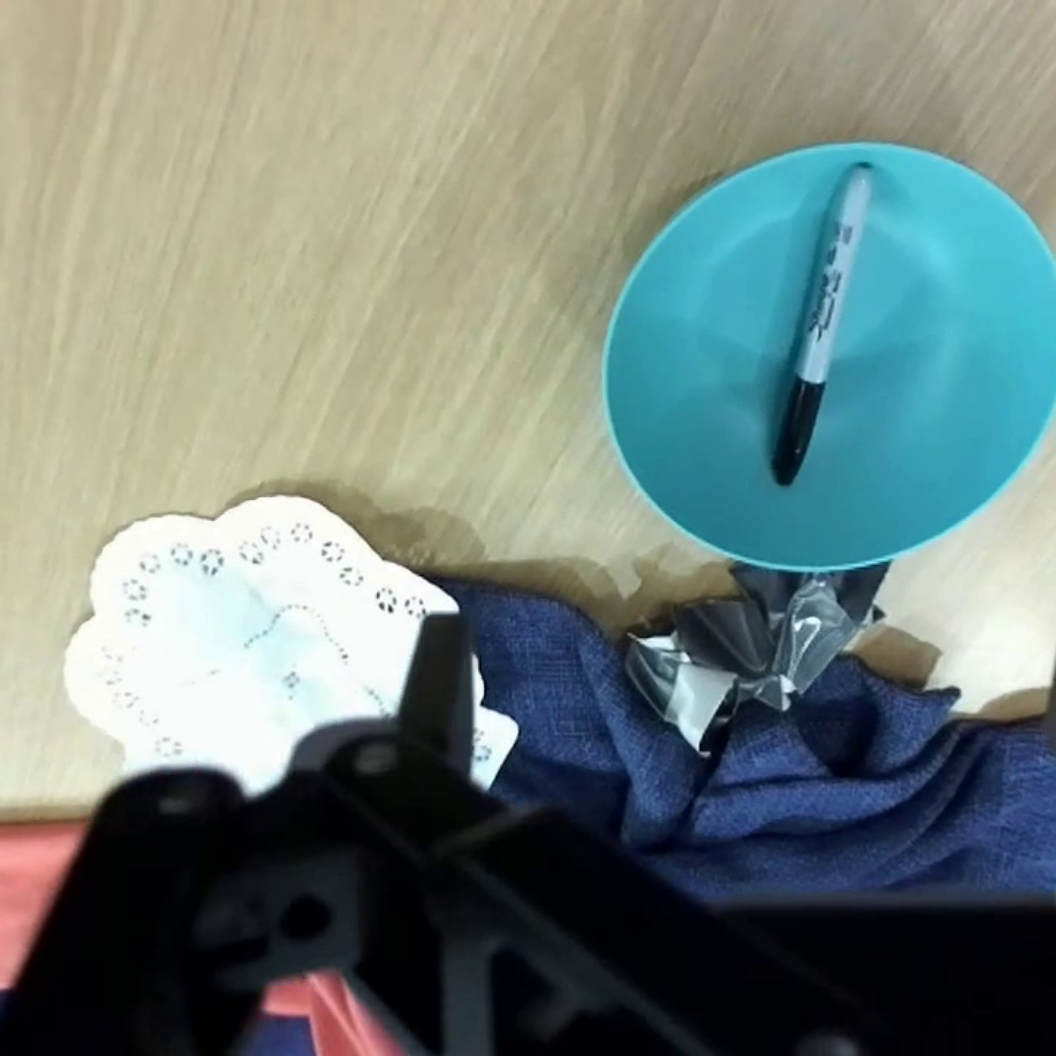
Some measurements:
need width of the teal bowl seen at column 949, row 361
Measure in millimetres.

Around 172 millimetres

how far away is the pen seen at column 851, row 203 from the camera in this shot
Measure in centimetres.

Around 41 centimetres

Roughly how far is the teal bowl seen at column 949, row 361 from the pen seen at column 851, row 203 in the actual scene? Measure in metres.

Around 0.09 metres

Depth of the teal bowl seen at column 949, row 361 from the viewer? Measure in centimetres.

Around 45 centimetres

